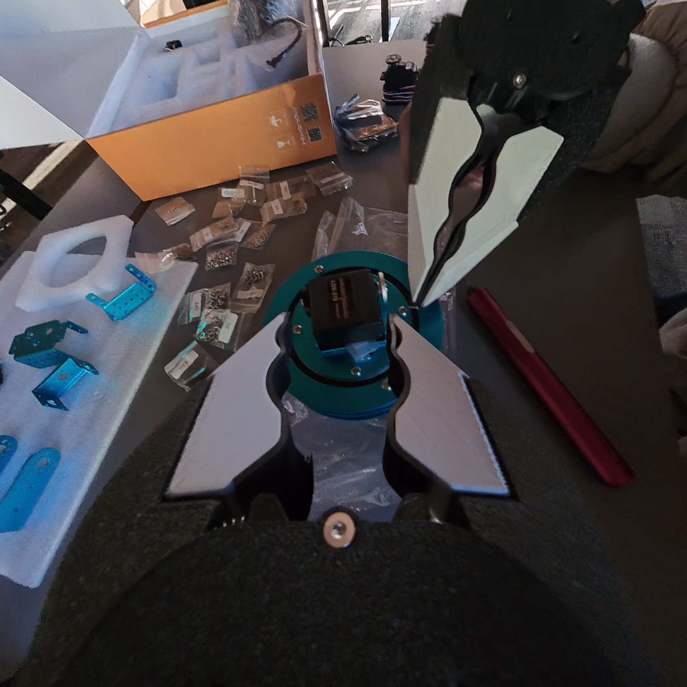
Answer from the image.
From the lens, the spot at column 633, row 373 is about 8.7 inches away.
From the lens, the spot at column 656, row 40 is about 8.8 inches away.
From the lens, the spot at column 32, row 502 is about 9.5 inches away.
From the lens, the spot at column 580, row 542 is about 2.1 inches away.
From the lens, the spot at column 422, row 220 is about 6.1 inches away.
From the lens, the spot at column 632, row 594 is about 6.7 inches away.
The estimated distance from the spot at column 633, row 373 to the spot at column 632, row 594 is 5.7 inches.
